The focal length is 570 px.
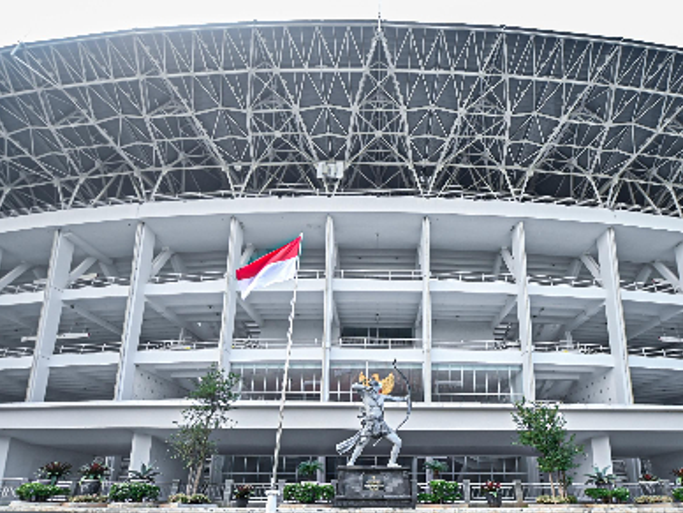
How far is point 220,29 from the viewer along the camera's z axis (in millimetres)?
34301

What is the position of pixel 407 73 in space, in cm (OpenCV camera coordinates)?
(409, -1116, 3547)

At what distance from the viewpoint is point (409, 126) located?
3931 centimetres

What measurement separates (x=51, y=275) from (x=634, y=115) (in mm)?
39783

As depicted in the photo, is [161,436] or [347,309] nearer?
[161,436]

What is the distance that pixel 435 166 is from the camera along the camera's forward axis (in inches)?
1561

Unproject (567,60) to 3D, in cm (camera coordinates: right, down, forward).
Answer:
(1378, -1186, 3468)

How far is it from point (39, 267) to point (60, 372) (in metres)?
11.5

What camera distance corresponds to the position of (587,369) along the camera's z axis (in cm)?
3539

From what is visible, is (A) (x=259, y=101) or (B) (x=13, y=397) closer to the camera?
(A) (x=259, y=101)

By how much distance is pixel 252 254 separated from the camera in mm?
41863

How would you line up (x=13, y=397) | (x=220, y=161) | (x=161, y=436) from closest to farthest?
(x=161, y=436) → (x=220, y=161) → (x=13, y=397)

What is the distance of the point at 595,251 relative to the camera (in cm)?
4090

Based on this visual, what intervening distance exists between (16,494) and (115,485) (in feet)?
20.0

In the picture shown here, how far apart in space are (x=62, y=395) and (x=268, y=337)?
20611mm

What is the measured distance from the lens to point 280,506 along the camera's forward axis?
77.6 feet

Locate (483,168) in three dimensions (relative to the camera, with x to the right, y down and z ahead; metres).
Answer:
(10.05, -6.20, 40.34)

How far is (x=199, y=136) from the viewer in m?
38.7

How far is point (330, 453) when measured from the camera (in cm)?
3808

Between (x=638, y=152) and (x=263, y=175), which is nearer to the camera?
(x=638, y=152)

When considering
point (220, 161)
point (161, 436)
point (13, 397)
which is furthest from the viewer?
point (13, 397)

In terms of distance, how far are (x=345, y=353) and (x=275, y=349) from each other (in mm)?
4268

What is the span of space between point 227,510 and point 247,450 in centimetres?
1305
